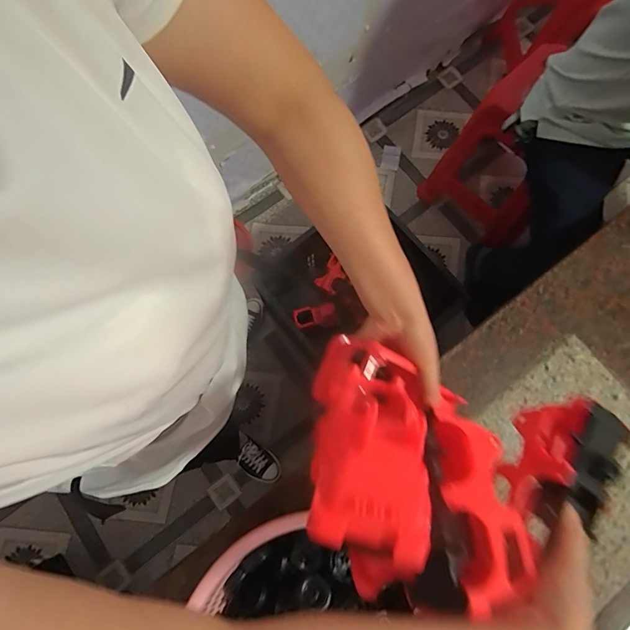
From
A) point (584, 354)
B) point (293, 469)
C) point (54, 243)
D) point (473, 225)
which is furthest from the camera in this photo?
point (473, 225)

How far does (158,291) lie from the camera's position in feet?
0.680

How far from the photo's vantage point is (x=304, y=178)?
0.329m

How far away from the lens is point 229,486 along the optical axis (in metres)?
1.298

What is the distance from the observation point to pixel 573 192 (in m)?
0.881

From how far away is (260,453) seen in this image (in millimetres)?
1248

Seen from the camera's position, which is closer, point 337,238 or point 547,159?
point 337,238

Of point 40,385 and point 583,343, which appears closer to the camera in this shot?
point 40,385

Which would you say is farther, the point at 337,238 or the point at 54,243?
the point at 337,238

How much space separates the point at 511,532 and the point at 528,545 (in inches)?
0.64

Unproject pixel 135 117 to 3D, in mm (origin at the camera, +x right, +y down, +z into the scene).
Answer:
(-86, -95, 188)

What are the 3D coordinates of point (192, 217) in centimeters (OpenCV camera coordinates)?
(-6.8, -5.4, 21.7)

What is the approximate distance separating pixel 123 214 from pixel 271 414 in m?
1.251

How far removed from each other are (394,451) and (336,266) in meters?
1.167

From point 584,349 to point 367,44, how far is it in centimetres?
119.7

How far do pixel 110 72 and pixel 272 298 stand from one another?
94.0 centimetres

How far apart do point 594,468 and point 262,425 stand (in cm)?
112.4

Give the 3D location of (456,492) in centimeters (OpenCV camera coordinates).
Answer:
(11.1, 13.9, 30.7)

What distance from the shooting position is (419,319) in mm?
390

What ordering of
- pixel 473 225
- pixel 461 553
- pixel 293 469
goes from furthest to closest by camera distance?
pixel 473 225 > pixel 293 469 > pixel 461 553

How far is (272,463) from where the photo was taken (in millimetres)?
1253

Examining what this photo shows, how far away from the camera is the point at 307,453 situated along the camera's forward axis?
1328 mm

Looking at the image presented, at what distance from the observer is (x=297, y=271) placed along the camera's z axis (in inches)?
56.20
